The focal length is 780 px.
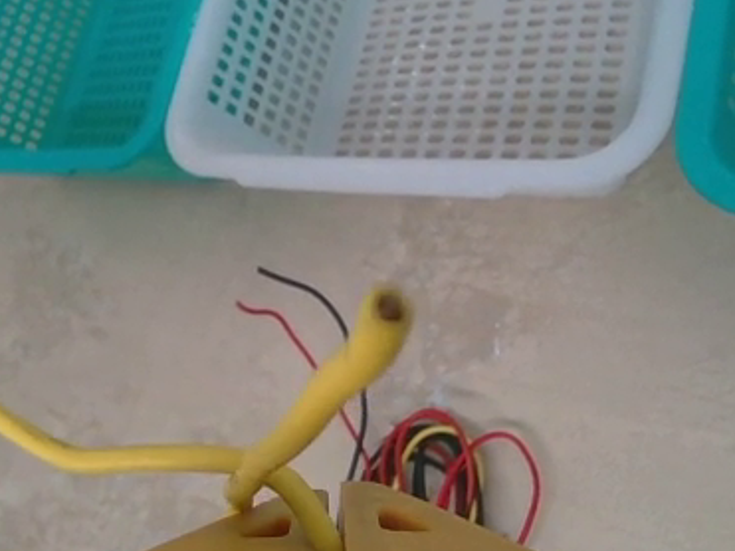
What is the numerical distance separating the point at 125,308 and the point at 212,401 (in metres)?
0.11

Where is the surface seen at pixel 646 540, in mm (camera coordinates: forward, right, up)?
(357, 124, -118)

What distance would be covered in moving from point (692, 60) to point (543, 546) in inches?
8.91

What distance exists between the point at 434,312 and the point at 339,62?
184mm

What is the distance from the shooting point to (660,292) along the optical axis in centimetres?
38.7

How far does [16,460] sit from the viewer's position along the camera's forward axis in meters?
0.55

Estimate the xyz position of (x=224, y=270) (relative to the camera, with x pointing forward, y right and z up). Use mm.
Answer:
(516, -95, 3)

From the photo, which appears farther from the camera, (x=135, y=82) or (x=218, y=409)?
(x=135, y=82)

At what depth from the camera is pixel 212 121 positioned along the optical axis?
0.44 meters

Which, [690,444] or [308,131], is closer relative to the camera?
[690,444]

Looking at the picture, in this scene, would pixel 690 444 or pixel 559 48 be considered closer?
pixel 690 444

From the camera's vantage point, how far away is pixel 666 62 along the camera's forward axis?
30.8 cm

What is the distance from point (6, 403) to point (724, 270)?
488 mm

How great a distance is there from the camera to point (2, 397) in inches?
22.61

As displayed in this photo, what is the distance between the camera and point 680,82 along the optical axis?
305 millimetres

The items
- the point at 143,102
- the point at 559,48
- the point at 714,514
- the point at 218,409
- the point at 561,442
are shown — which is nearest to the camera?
the point at 714,514

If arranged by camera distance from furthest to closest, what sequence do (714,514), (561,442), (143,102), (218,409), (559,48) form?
(143,102) > (218,409) > (559,48) > (561,442) > (714,514)

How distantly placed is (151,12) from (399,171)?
1.260 ft

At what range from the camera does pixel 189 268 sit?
1.737ft

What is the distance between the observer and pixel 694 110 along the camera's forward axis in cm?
29.7

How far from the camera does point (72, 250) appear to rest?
591 mm

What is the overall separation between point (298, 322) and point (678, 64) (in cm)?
26.1

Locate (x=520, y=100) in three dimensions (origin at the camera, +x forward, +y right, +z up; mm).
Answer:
(447, 87, 101)
